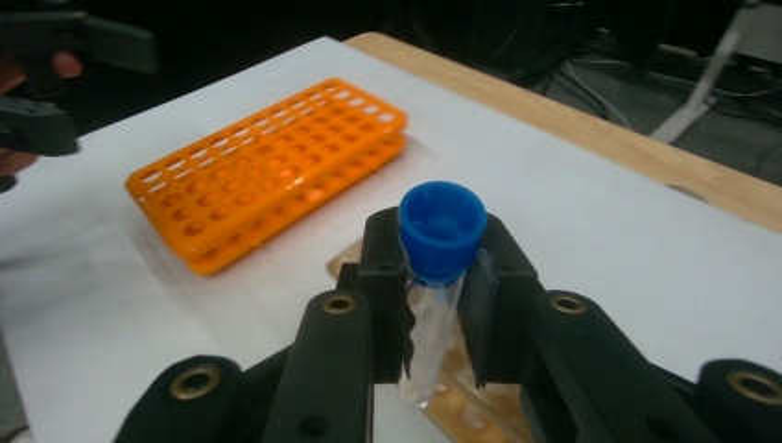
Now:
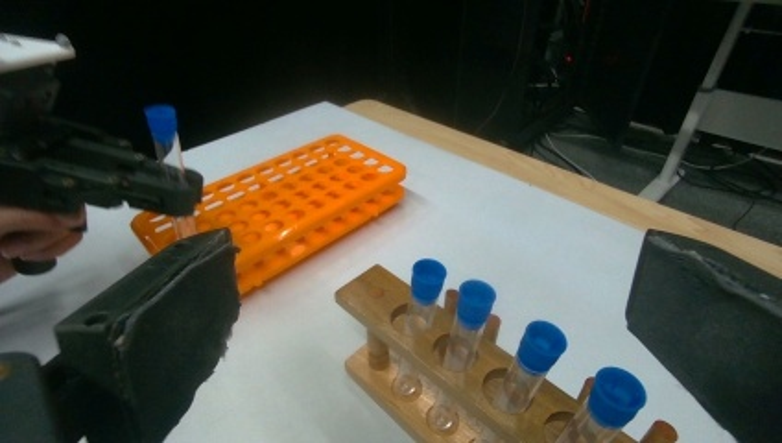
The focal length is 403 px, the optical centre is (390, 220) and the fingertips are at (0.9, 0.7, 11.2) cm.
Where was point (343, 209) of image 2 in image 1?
[342, 163]
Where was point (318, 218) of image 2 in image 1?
[316, 174]
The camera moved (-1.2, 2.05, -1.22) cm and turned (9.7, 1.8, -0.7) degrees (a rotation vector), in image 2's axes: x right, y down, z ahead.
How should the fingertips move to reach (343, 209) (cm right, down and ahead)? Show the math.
Match in image 1: (342, 163)
Lens distortion: small
Corrected for the turn = (342, 163) rotated by (-9.7, -1.8, 0.7) degrees = (330, 231)
Shift in y = 231 - 209 = 22 px
Pixels from centre = 231 - 220 = 11 px
Depth = (focal length × move down - pixels from centre × move ahead) / shift = (403 × 2.05 - 11 × (-1.22)) / 22 = (826.15 - (-13.42)) / 22 = 839.57 / 22 = 38.2 cm
Right of the camera = (x - centre x) × depth / focal length = (343 - 390) × 38.2 / 403 = -4.5 cm
Down from the camera = (y - centre y) × depth / focal length = (209 - 220) × 38.2 / 403 = -1.0 cm
Offset = (right, down, depth) - fingertips = (-4.5, -1.0, 38.2) - (0.9, 0.7, 11.2) = (-5.4, -1.7, 27.0) cm
Between the fingers? no
